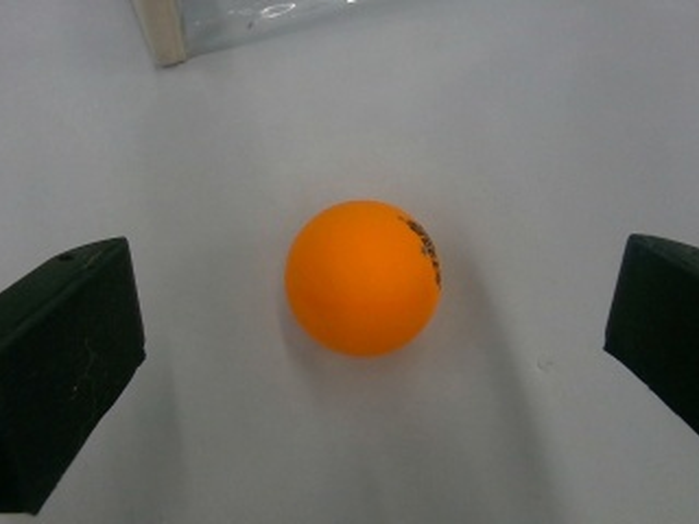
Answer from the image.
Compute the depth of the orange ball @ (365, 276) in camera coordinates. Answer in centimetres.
10.8
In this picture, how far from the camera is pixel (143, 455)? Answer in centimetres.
13.3
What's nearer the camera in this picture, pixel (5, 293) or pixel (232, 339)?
pixel (5, 293)
